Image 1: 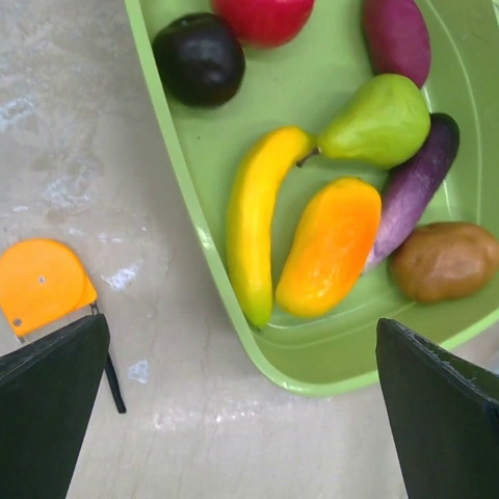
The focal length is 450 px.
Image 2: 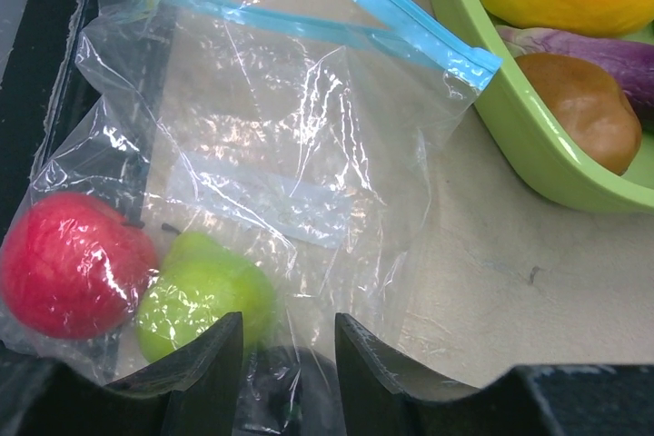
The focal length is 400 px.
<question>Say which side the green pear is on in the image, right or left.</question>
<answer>left</answer>
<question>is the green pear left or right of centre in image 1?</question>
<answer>right</answer>
